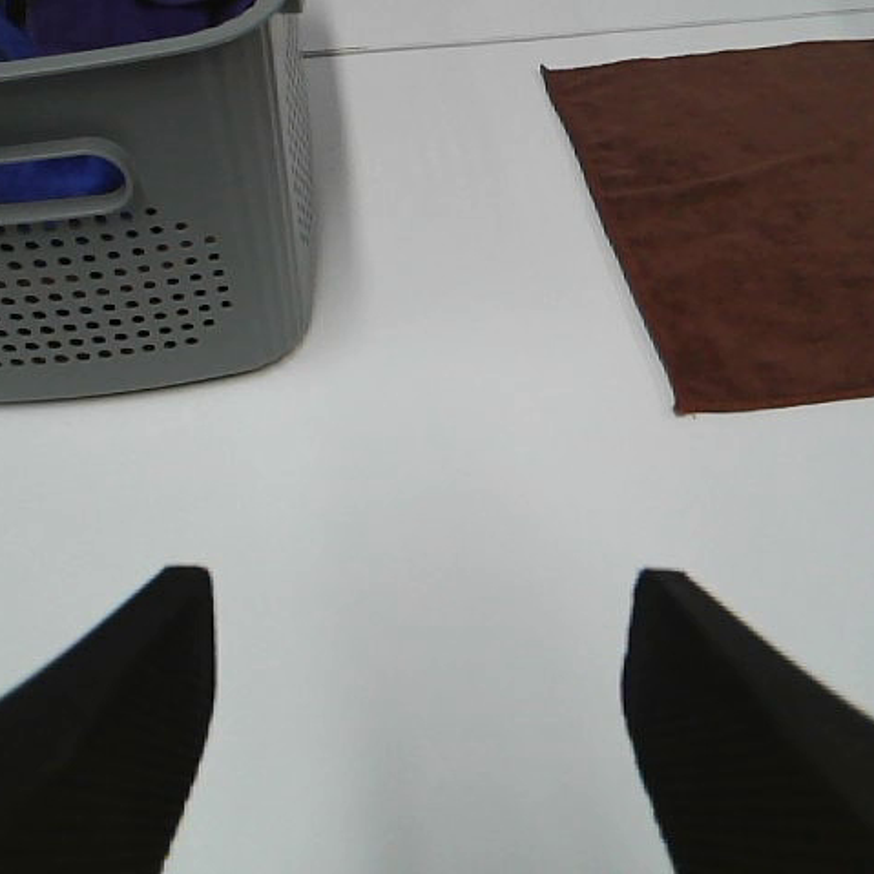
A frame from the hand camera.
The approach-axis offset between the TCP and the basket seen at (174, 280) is 30.2 cm.
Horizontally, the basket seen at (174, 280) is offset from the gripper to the left.
